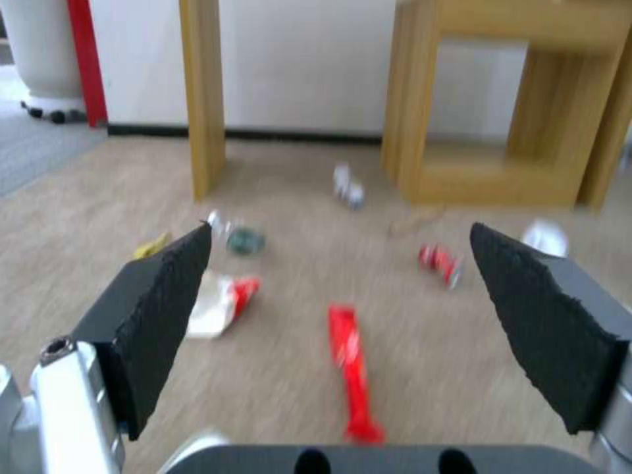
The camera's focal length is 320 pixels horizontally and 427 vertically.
- Taking depth into account, what's the distance between pixel (x=168, y=43) and pixel (x=94, y=56)? Tell me briefly.
- Approximately 402 millimetres.
- Work out how far the red wrapper at (x=353, y=369) is from the camera's viewpoint. Tell me briefly.
- Roughly 459 millimetres from the viewpoint.
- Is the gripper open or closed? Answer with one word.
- Open
- how far apart the red wrapper at (x=353, y=369) and pixel (x=537, y=195)
Tell me briefly.
- Roughly 924 millimetres.
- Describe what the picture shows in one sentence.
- A gripper with two dark fingers faces a tan carpeted floor scattered with small items, including a long red one, with light wooden furniture and a white wall behind.
- I'm trying to figure out if pixel (x=537, y=195) or pixel (x=94, y=56) is closer to the camera. Which? Tell me briefly.
- That would be pixel (x=537, y=195).
